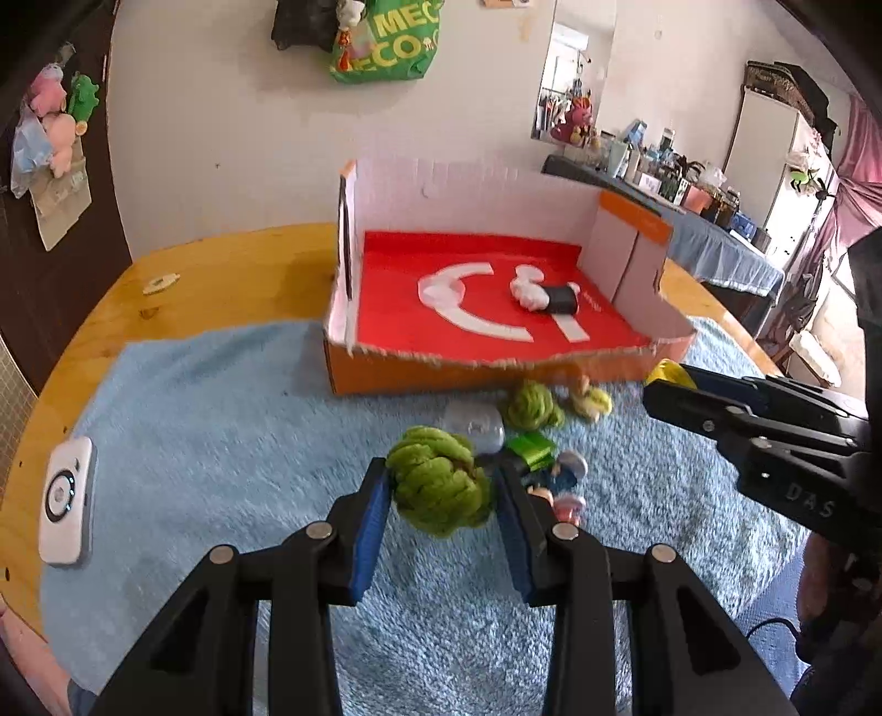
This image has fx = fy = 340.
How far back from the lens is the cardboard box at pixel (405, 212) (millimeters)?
It's about 319 mm away.

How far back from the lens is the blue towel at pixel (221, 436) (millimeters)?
It's about 176 mm away.

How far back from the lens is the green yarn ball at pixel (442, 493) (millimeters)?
It's about 103 mm away.

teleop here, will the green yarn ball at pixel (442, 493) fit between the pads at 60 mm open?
yes

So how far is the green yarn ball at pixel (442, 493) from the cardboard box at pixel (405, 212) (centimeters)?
That's roughly 30.5 cm.

